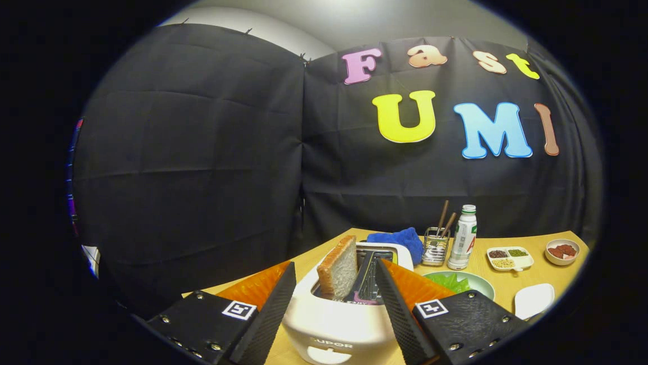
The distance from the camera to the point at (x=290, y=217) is 103.9 cm.
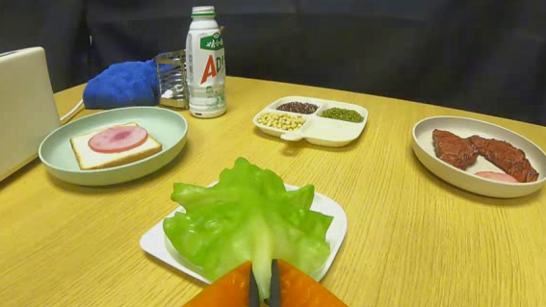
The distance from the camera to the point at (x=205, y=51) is 45.5 cm.
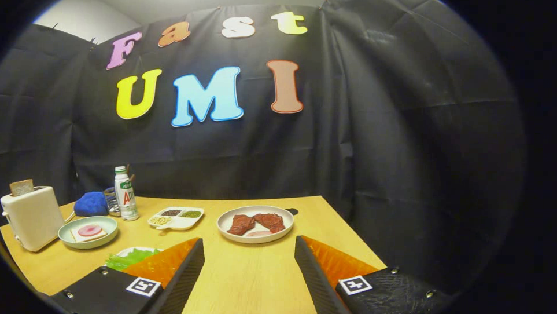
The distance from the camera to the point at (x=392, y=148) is 57.0 cm.
